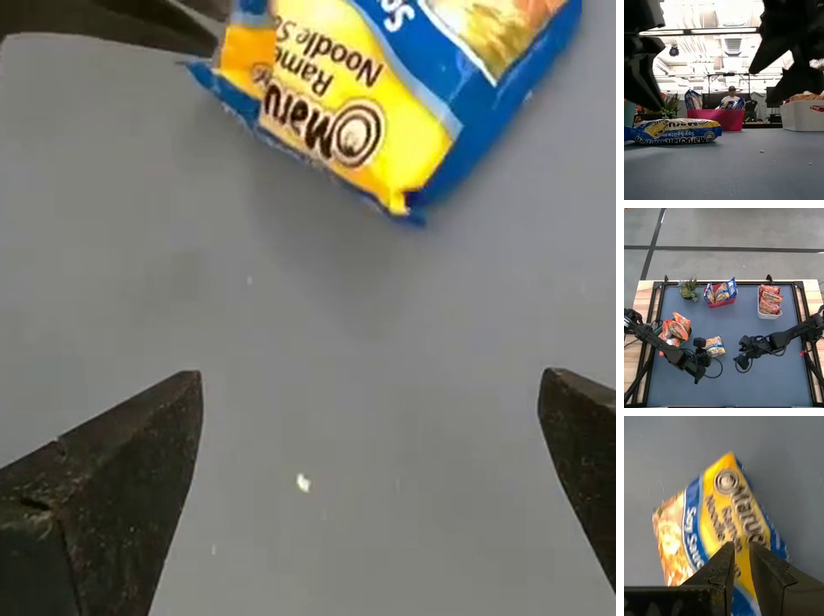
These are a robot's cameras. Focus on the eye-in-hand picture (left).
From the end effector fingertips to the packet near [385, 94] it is 4.2in.
